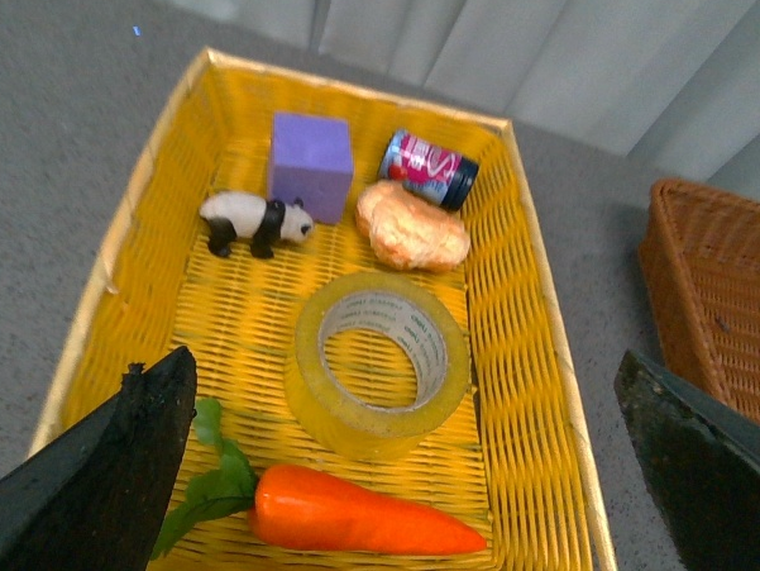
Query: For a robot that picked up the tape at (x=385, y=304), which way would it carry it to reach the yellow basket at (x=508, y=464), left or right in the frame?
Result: right
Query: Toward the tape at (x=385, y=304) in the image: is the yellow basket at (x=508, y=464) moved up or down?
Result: up
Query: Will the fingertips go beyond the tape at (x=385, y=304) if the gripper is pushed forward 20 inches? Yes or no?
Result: yes
